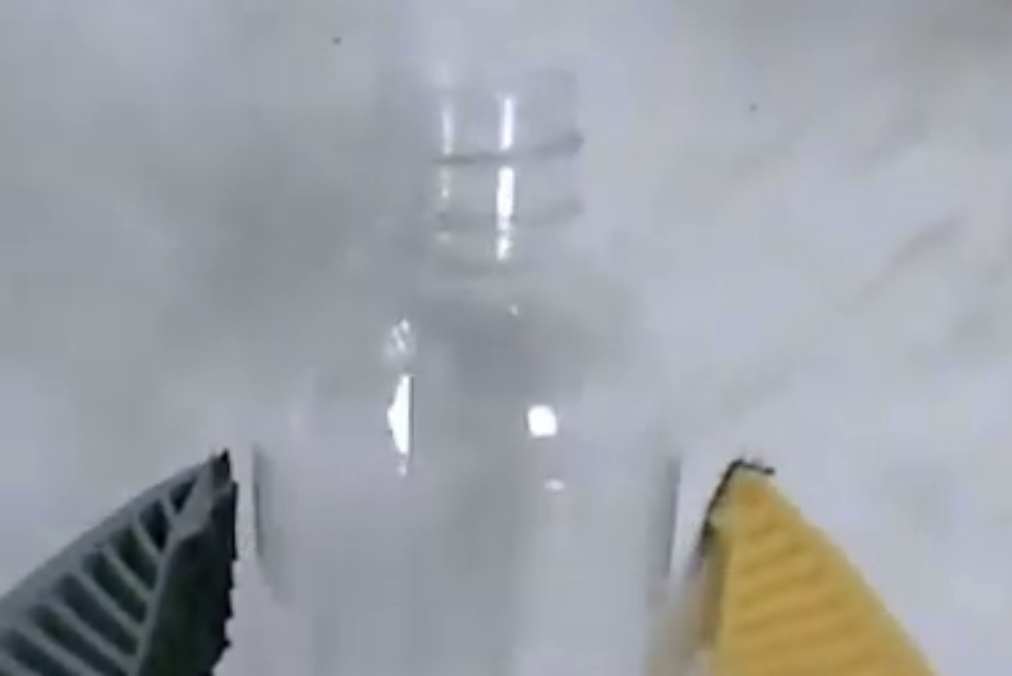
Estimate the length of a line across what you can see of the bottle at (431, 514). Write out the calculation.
True size ≈ 4.6 cm
Endpoints: (260, 514), (658, 514)
Size in the image = 658 − 260 = 398 px
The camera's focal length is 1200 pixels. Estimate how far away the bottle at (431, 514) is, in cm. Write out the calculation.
Depth = focal length × true size / size in the image = 1200 × 4.6 / 398 = 13.9 cm
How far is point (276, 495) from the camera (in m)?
0.140
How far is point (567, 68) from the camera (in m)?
0.134
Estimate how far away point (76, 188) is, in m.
0.138
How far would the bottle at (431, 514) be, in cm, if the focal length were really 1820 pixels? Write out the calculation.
Depth = focal length × true size / size in the image = 1820 × 4.6 / 398 = 21.0 cm
